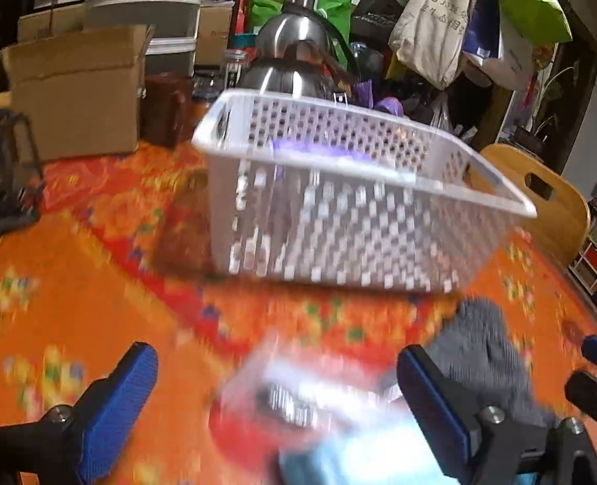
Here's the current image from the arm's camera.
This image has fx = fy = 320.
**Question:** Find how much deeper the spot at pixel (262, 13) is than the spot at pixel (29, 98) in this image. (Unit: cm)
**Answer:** by 63.8 centimetres

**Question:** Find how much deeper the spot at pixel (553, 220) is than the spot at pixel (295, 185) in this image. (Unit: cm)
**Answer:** by 44.9 centimetres

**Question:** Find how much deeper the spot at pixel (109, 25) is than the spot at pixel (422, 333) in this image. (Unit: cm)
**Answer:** by 12.8 centimetres

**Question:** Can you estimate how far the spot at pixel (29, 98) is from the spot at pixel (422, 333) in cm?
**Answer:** Straight line: 57.8 centimetres.

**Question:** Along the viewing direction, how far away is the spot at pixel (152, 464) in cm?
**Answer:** Roughly 14.1 centimetres from the viewpoint.

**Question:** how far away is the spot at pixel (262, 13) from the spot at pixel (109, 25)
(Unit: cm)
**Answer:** Around 73.4 centimetres, point to point.

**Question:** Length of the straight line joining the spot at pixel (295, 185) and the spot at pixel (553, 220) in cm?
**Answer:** They're about 81.5 centimetres apart.

